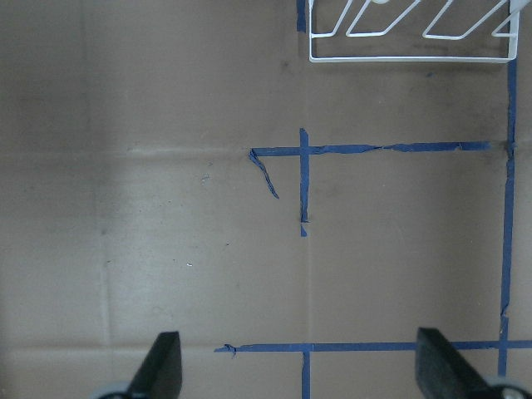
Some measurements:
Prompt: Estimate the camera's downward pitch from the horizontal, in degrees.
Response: 84 degrees

